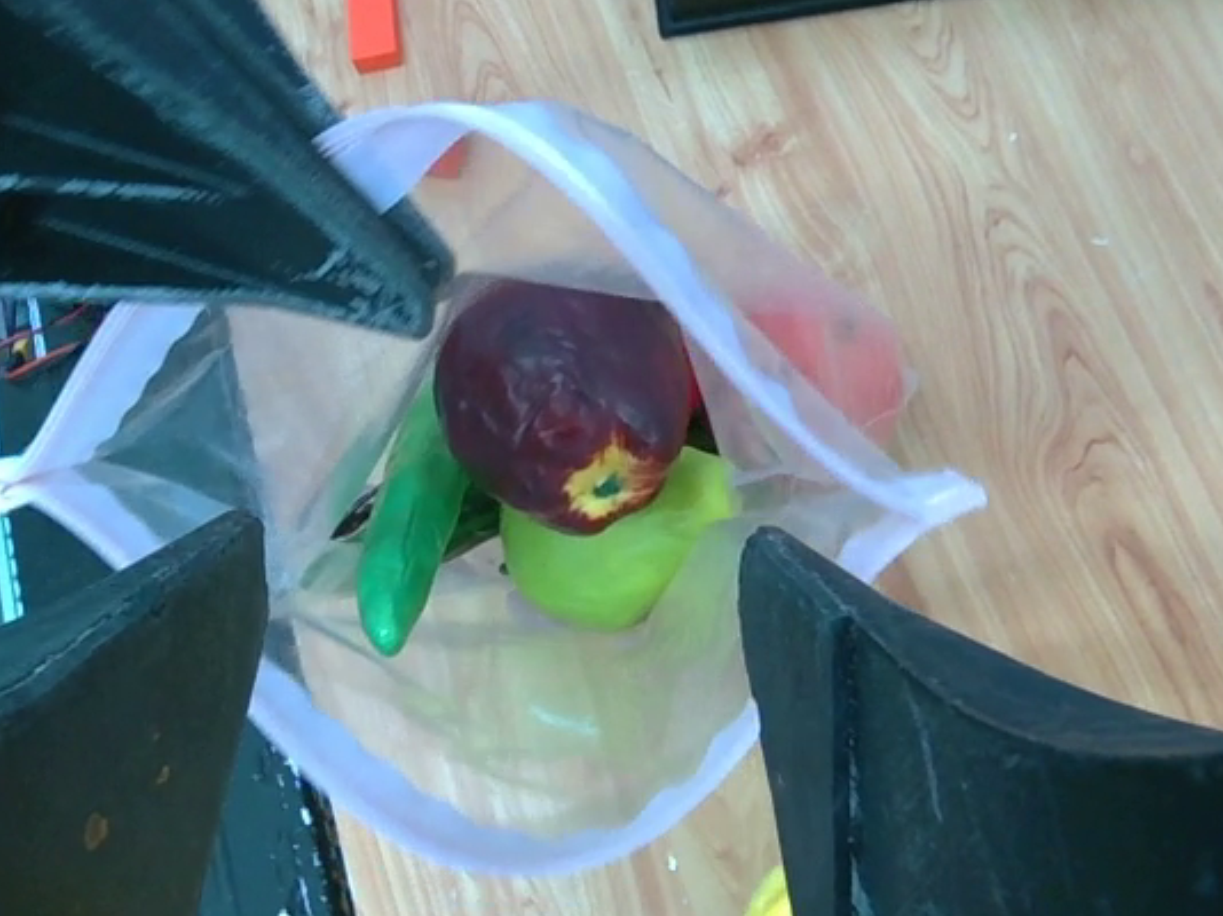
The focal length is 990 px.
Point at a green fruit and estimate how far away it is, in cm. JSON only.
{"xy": [621, 559], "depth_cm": 29.0}
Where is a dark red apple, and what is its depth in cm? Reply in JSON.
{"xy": [564, 399], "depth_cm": 24.5}
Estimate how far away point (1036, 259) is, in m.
0.449
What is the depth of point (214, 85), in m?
0.136
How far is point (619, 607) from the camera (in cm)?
30.1
